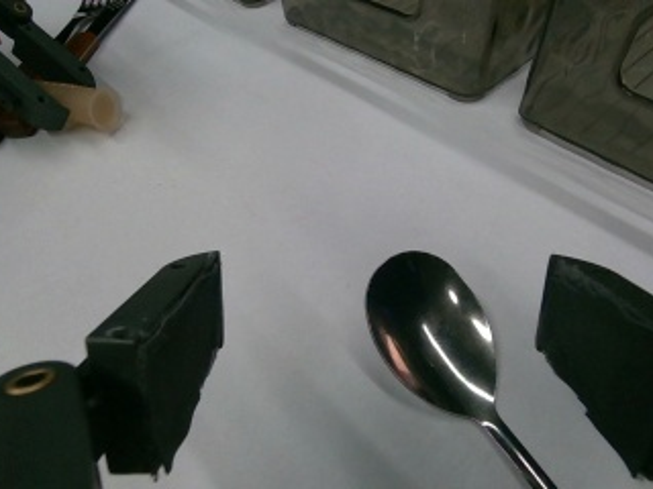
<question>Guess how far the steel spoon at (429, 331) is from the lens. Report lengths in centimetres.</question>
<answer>approximately 12.9 centimetres</answer>
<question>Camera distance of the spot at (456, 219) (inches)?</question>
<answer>approximately 6.6 inches</answer>
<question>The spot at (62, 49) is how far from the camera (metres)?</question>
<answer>approximately 0.229 metres</answer>
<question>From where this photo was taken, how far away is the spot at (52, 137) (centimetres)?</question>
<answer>approximately 23.5 centimetres</answer>
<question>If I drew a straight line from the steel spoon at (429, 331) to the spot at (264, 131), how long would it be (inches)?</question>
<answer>approximately 5.2 inches</answer>
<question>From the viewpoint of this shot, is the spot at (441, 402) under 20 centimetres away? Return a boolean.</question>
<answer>true</answer>
